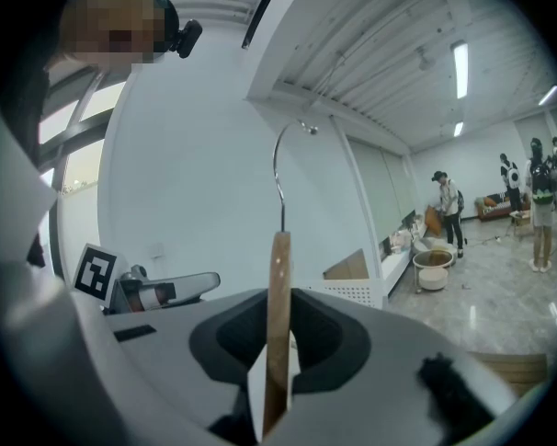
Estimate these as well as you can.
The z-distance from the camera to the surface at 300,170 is 1.136m.
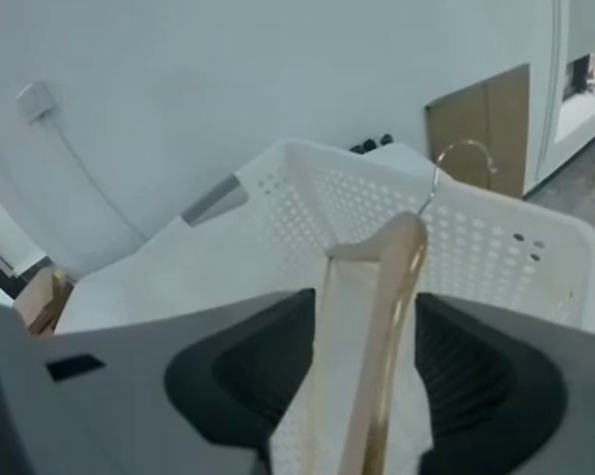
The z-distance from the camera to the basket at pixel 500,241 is 0.163m.
